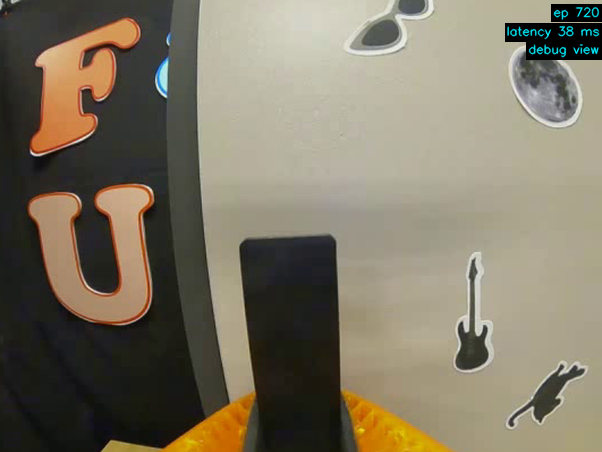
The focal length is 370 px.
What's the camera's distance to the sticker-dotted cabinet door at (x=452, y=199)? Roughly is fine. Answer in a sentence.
I'd estimate 151 millimeters.
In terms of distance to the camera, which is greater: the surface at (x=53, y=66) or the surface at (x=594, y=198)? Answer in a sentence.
I think the surface at (x=53, y=66).
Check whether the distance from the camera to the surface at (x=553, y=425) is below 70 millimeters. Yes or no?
No.
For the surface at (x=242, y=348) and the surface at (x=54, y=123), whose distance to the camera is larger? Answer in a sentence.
That would be the surface at (x=54, y=123).
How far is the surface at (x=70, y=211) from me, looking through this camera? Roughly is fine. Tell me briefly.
704 millimeters from the camera.
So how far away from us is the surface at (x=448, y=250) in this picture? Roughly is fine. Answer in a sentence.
I'd estimate 153 millimeters.
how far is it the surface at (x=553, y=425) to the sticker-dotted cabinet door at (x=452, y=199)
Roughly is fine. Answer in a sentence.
I get 190 millimeters.
